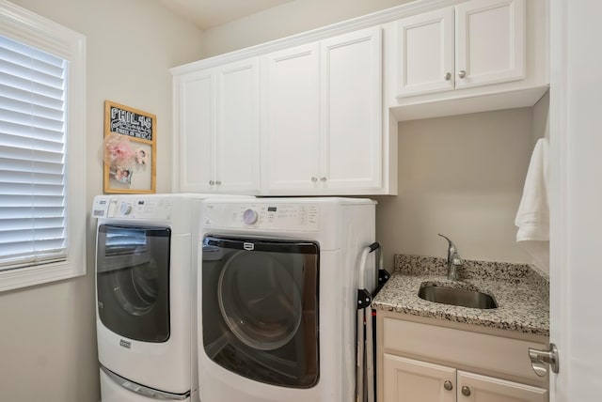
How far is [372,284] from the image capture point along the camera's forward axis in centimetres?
169

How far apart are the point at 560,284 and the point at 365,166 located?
3.80ft

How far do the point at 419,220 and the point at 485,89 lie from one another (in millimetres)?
844

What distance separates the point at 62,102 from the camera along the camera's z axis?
1.75 meters

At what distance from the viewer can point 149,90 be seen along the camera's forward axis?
7.36 feet

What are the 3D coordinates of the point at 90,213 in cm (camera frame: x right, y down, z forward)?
(-128, 8, 188)

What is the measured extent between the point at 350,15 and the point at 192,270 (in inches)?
76.7

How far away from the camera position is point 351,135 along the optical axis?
179 centimetres

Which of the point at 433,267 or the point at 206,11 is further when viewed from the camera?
the point at 206,11

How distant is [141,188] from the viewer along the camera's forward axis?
7.16 feet

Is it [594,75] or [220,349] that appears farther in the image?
[220,349]

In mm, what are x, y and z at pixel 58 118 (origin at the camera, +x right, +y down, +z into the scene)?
(-1359, -462, 1729)

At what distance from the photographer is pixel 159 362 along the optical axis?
4.99 feet

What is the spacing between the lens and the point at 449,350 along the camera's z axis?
4.32 feet

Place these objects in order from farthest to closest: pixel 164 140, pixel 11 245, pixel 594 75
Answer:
pixel 164 140 > pixel 11 245 > pixel 594 75

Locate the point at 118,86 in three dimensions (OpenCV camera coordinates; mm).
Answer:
(-1208, -758, 2045)

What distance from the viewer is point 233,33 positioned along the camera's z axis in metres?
2.56

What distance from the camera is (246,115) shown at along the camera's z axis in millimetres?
2123

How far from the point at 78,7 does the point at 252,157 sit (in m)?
1.33

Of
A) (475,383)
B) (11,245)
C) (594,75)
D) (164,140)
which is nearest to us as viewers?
(594,75)

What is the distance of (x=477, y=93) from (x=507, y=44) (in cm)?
24

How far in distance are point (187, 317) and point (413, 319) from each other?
106 cm
